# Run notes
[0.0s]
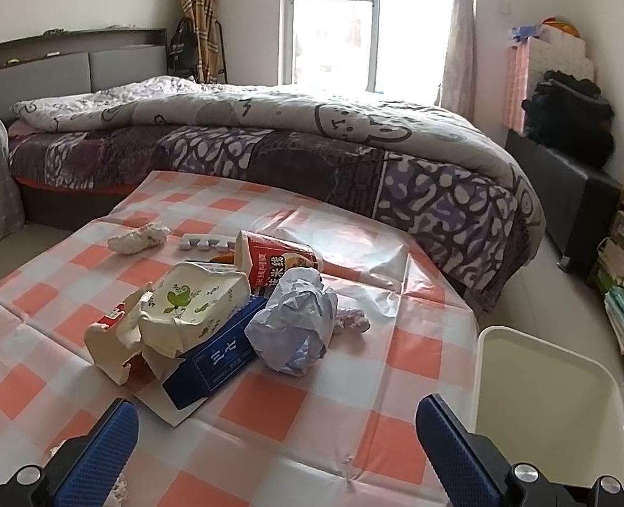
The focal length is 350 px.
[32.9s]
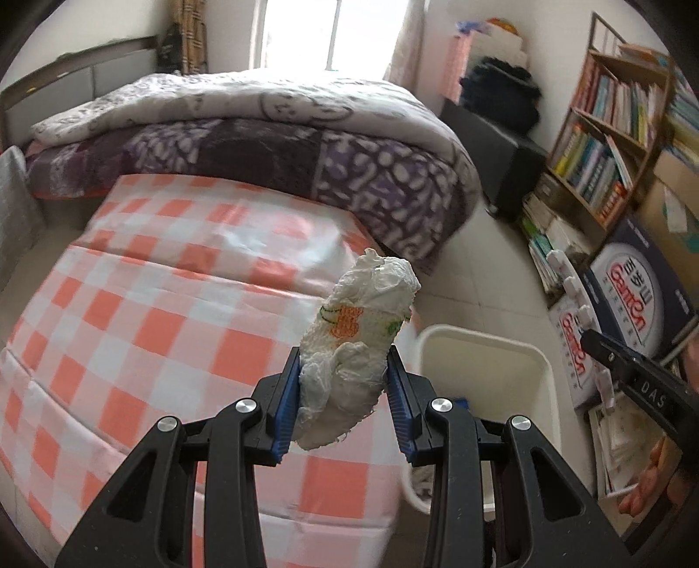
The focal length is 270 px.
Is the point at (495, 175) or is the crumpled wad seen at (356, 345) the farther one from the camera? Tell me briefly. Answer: The point at (495, 175), I'd say.
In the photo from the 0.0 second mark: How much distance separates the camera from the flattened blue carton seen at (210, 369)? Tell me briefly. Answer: Maybe 269 millimetres.
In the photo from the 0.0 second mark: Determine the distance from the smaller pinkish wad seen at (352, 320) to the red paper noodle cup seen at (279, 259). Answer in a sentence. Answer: That's roughly 104 millimetres.
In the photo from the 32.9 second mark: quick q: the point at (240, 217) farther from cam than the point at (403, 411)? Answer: yes
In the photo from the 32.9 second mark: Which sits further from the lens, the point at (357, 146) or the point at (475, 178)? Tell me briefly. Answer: Farther: the point at (475, 178)
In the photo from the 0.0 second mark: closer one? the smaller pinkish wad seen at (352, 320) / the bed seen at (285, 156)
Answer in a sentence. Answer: The smaller pinkish wad is closer to the camera.
